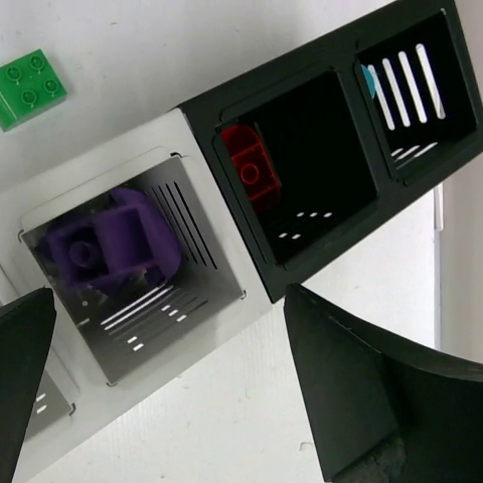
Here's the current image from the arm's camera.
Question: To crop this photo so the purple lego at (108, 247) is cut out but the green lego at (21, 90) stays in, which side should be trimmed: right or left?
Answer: Right.

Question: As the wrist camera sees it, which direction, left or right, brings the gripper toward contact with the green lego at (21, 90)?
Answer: Left.

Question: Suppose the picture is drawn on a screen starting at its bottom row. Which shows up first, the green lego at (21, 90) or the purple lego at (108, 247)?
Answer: The purple lego.

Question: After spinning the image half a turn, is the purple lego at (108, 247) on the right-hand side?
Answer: Yes.

